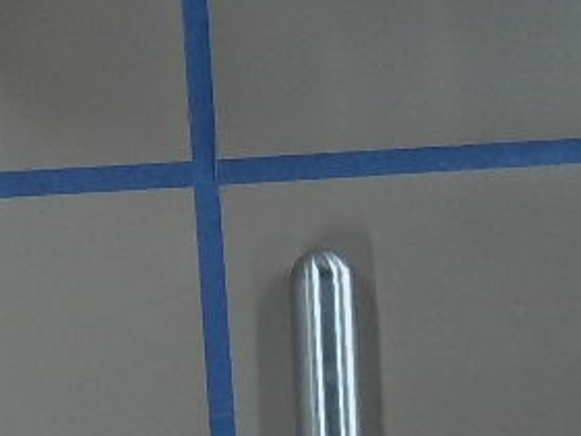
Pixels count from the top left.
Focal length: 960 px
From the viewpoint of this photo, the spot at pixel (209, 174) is 15 inches away.
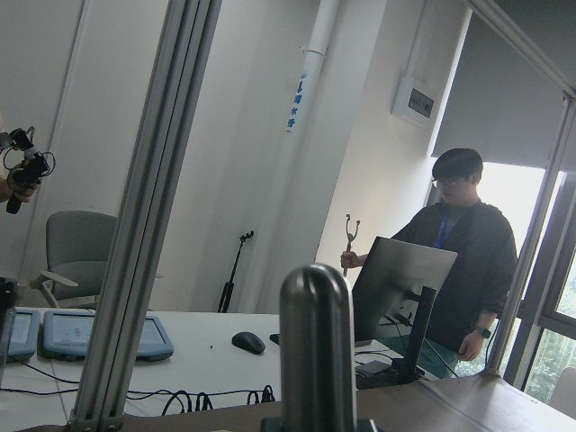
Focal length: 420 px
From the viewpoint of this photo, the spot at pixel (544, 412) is 40 inches away.
